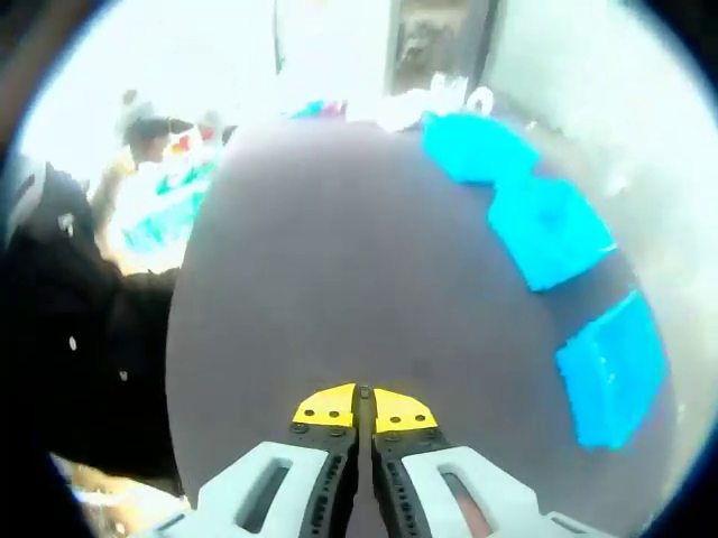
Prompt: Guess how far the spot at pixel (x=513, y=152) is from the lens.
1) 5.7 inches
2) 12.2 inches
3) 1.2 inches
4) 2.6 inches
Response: 2

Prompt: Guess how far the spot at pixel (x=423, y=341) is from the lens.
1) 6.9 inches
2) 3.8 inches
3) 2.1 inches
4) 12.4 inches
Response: 1

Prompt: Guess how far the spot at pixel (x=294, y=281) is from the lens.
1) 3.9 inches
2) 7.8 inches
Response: 2

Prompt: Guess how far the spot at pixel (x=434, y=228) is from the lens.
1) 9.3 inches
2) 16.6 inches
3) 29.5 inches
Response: 1

